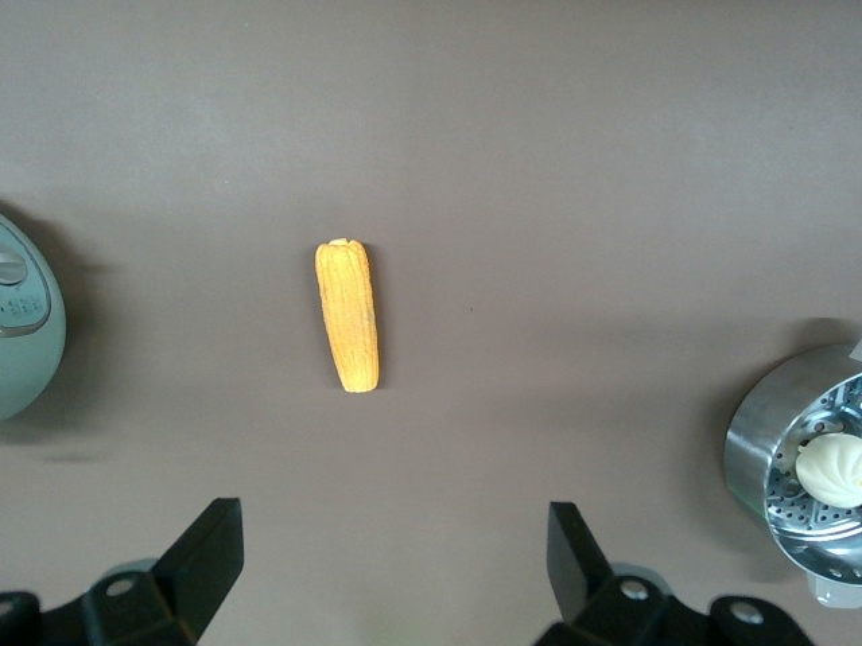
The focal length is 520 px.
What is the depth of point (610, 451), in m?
0.58
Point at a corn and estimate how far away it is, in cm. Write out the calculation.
Pixel: (348, 316)
Edges: (338, 238), (362, 391)
Size in the image = sqrt((362 - 338)^2 + (391 - 238)^2) = 155 px
True size ≈ 15.3 cm
Distance = focal length * true size / size in the image = 520 * 15.3 / 155 = 51.3 cm
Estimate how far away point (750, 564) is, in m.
0.61
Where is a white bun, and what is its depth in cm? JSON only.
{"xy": [833, 467], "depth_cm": 54.0}
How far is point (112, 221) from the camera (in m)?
0.53
